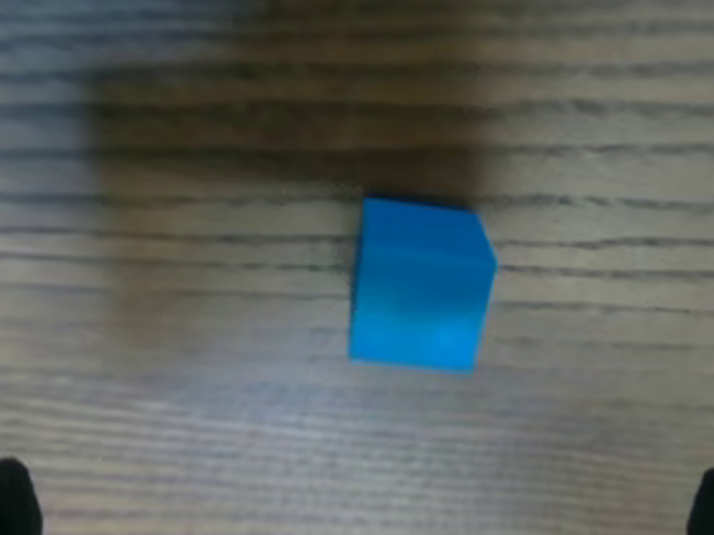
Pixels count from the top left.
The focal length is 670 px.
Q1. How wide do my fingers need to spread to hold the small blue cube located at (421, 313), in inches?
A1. about 1.1 in

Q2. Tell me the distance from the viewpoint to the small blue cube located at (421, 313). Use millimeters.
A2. about 135 mm

